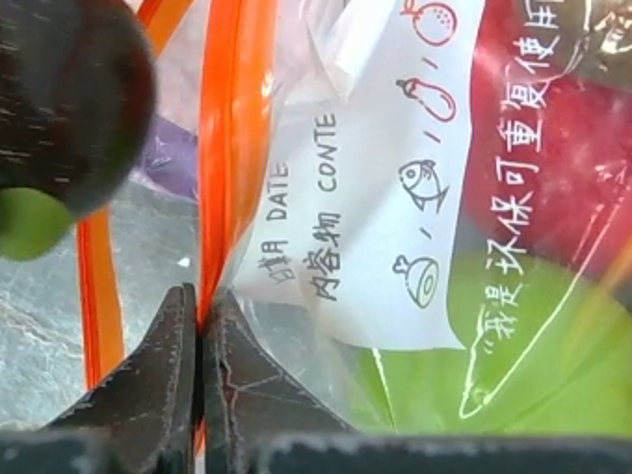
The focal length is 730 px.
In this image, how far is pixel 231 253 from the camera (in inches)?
4.51

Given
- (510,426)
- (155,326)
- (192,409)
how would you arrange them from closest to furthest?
(192,409), (155,326), (510,426)

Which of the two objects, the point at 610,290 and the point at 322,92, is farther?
the point at 610,290

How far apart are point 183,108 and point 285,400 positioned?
0.204 m

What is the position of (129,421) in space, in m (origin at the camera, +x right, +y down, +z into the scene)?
(-0.021, 0.021, 0.080)

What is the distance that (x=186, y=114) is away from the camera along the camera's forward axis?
0.900ft

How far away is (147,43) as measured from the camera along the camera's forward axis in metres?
0.148

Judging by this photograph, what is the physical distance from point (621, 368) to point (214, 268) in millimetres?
142

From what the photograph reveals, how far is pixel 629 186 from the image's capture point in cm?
21.5

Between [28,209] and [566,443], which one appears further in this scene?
[28,209]

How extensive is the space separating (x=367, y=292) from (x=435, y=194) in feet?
0.072

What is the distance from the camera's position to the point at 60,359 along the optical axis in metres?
0.279

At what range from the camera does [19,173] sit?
126 mm

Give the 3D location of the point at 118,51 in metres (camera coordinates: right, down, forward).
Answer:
(-0.038, -0.036, 0.136)

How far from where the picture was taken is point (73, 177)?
132 mm

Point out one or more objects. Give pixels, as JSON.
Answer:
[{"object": "crinkly clear bag", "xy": [396, 101]}]

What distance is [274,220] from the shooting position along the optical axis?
0.421 feet

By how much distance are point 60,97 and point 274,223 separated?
45 mm
